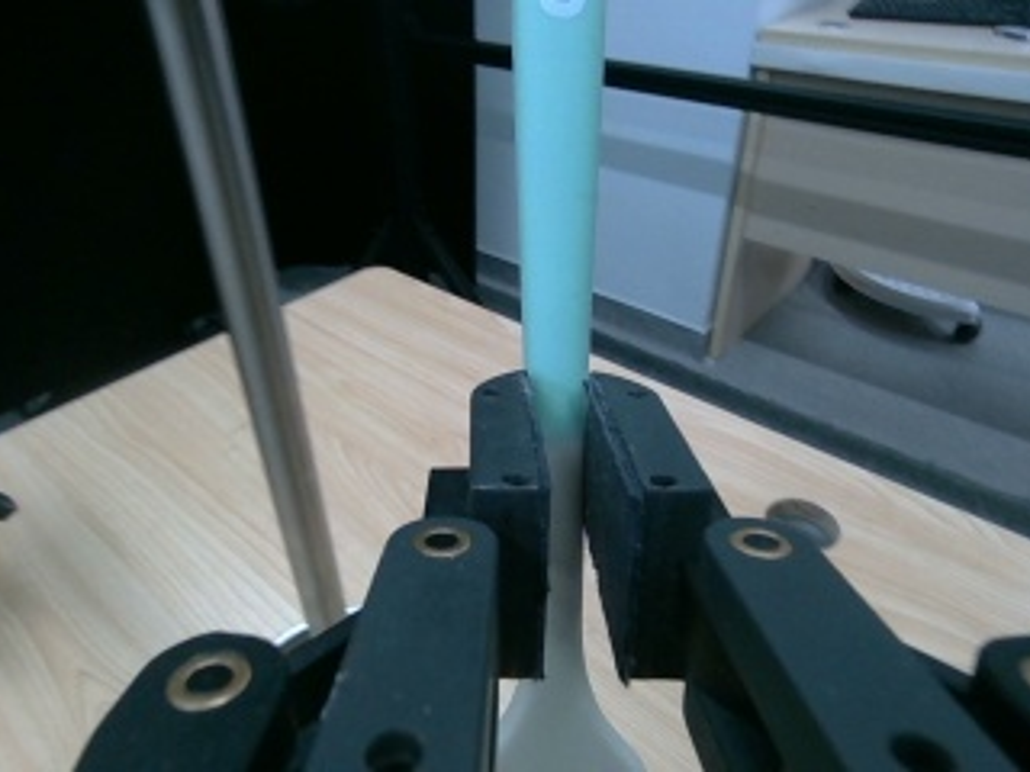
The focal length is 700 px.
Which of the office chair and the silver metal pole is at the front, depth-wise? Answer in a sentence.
For the office chair versus the silver metal pole, closer to the camera is the silver metal pole.
